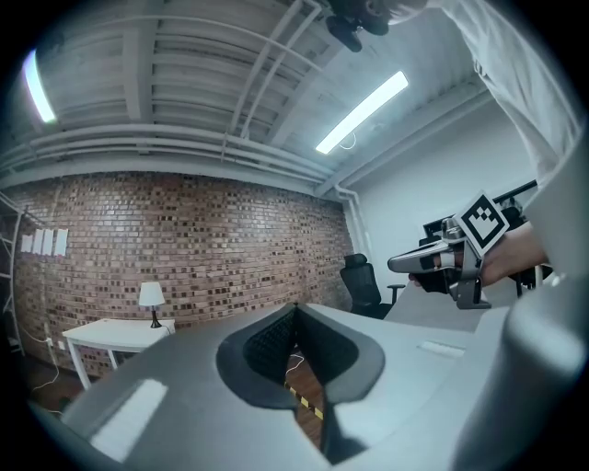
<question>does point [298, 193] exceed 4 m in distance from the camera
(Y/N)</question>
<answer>N</answer>
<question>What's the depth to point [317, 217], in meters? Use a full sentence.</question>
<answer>The z-distance from the camera to point [317, 217] is 2.44 m.</answer>
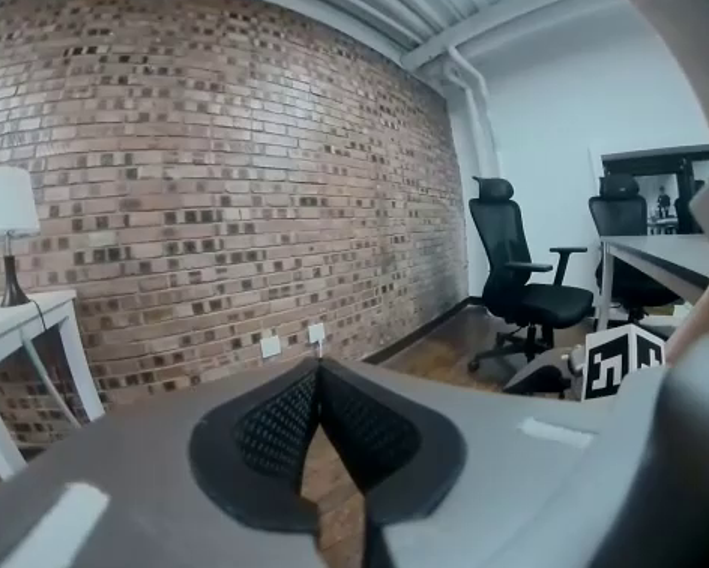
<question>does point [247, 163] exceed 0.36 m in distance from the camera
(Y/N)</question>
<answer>Y</answer>
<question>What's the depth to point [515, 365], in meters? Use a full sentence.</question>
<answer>The z-distance from the camera to point [515, 365] is 1.30 m.</answer>
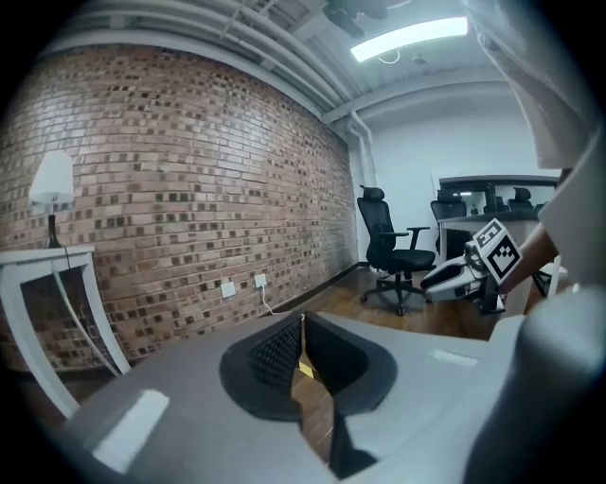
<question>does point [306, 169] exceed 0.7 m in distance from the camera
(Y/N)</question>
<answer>Y</answer>
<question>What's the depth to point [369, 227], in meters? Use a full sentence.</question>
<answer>The z-distance from the camera to point [369, 227] is 1.26 m.</answer>
